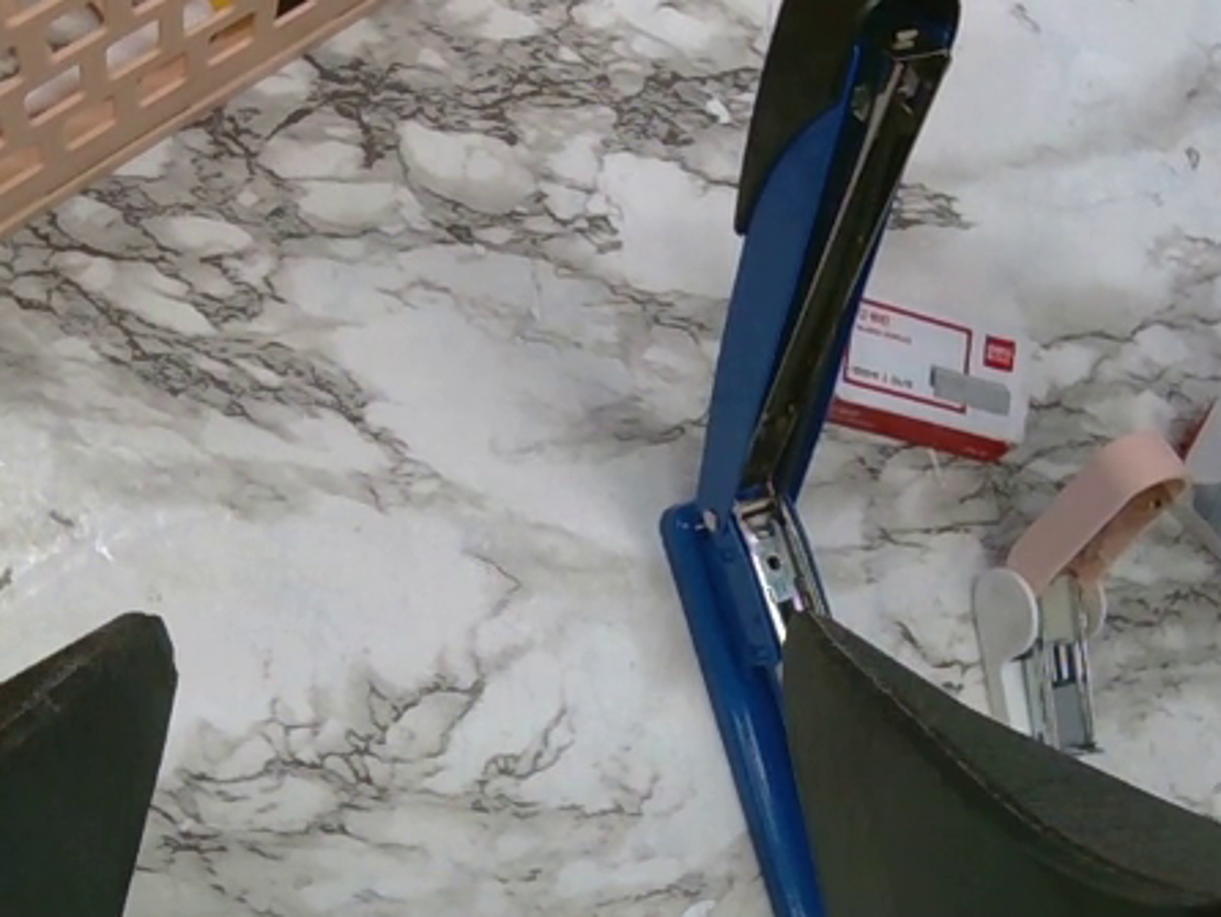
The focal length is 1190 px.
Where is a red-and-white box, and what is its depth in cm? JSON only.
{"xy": [934, 368], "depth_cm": 35.0}
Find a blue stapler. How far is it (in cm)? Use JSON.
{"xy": [863, 36], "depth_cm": 21.3}
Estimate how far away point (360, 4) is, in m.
0.324
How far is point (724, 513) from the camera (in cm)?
31.0
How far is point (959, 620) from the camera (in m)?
0.358
